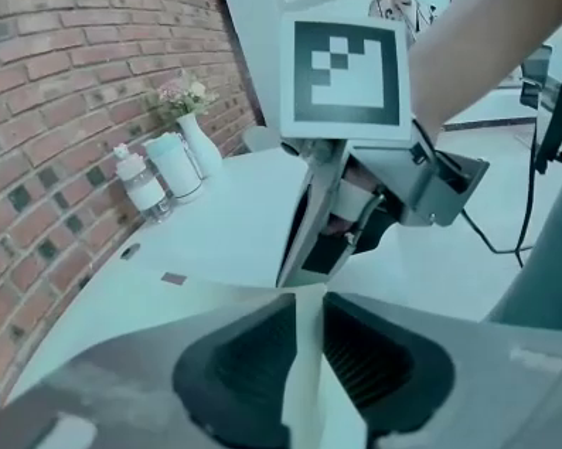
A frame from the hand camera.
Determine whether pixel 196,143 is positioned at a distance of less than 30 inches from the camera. yes
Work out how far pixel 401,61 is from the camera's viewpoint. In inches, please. I'd say 2.8 inches.
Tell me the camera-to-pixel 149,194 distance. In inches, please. It's 18.5 inches away.
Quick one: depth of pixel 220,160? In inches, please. I'd say 25.4 inches.
